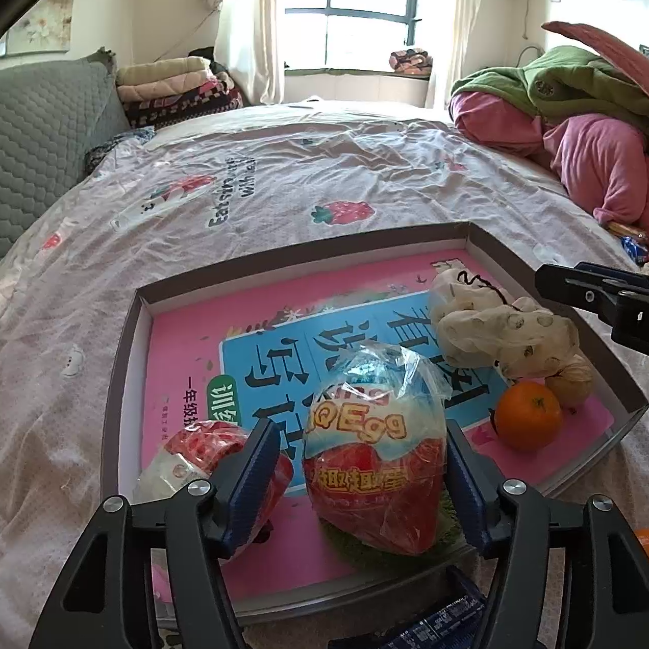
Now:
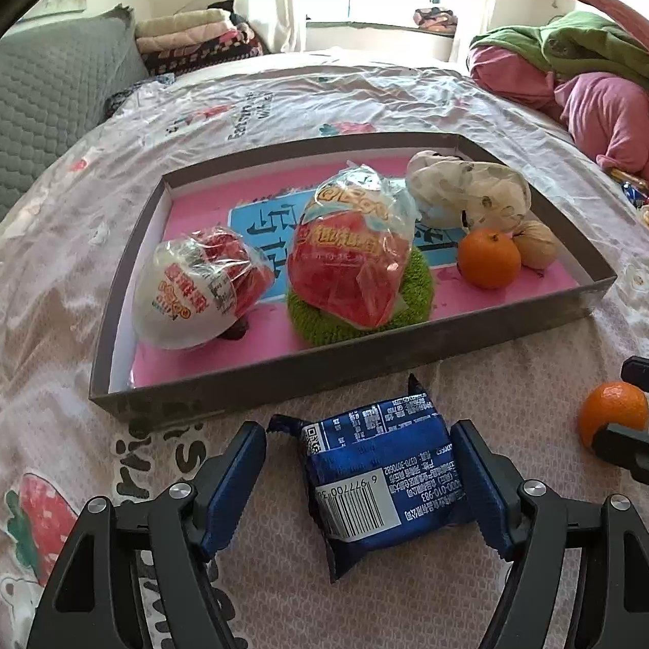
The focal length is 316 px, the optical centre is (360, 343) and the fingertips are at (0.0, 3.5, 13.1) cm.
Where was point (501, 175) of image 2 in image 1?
[549, 323]
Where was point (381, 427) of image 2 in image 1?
[433, 636]
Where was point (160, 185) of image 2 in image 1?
[136, 302]
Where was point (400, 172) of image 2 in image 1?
[411, 281]
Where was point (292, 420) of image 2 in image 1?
[350, 646]
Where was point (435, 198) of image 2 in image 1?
[469, 348]
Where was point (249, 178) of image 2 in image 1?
[238, 291]
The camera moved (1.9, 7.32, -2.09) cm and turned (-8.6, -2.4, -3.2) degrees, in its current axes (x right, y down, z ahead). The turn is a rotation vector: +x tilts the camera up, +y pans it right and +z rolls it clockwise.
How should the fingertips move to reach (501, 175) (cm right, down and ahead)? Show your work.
In image 1: (549, 323)
Lens distortion: too large to triangulate
Depth: about 15.4 cm
Right of the camera: about 8.3 cm
Down from the camera: about -9.9 cm
From the fingertips = (right, down, depth) - fingertips = (8.3, -9.9, 15.4) - (0.0, 3.5, 13.1) = (8.3, -13.4, 2.3) cm
Would closing now pinch that exact spot? no
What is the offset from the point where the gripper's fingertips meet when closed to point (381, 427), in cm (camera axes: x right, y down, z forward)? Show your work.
In image 1: (433, 636)
Lens distortion: too large to triangulate
Depth: about 11.0 cm
Right of the camera = (x - centre x) * depth / focal length = (381 - 360) * 11.0 / 316 = 0.7 cm
Down from the camera = (y - centre y) * depth / focal length = (427 - 343) * 11.0 / 316 = 2.9 cm
From the fingertips = (right, down, depth) - fingertips = (0.7, 2.9, 11.0) - (0.0, 3.5, 13.1) = (0.7, -0.6, -2.1) cm
Would closing now pinch that exact spot? maybe
